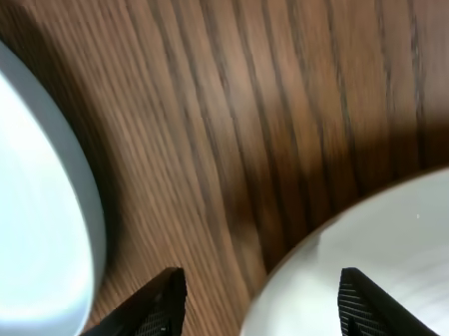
Operator question: is the blue plate at <10, 210> on the right of the gripper? True or false?
False.
Along the approach direction, how far is the blue plate at <10, 210> past the fingertips, in millimeters?
50 mm.
